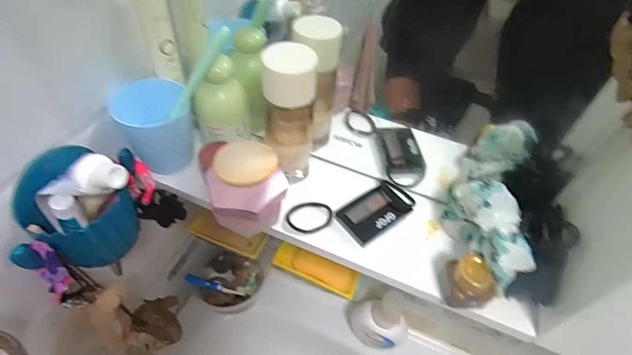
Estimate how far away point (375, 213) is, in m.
0.387
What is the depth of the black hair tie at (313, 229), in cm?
38.8
